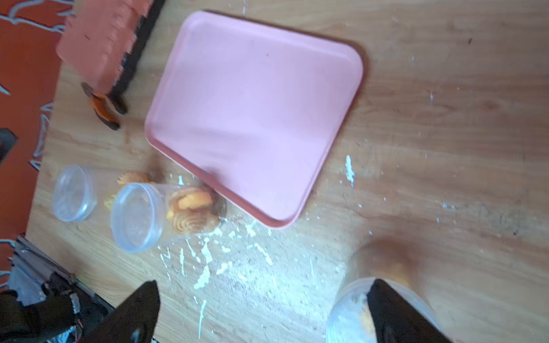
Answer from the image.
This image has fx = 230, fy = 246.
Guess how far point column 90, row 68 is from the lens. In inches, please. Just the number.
15.6
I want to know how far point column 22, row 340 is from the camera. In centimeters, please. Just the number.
35.1
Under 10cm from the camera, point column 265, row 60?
no
